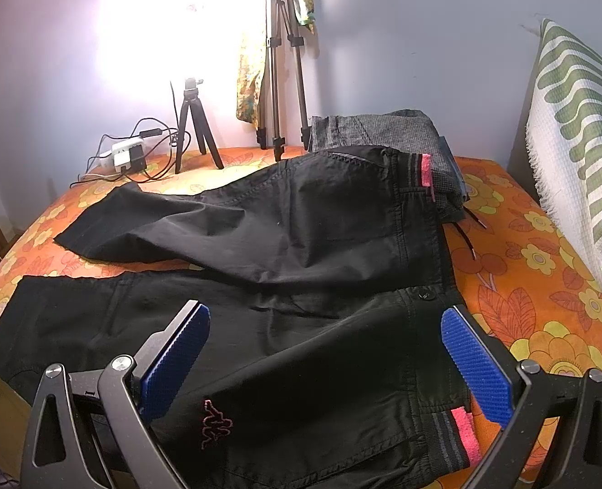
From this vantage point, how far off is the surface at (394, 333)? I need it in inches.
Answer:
9
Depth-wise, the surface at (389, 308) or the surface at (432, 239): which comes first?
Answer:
surface at (389, 308)
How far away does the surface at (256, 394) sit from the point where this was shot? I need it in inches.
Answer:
8
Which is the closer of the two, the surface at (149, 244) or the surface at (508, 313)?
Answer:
surface at (508, 313)
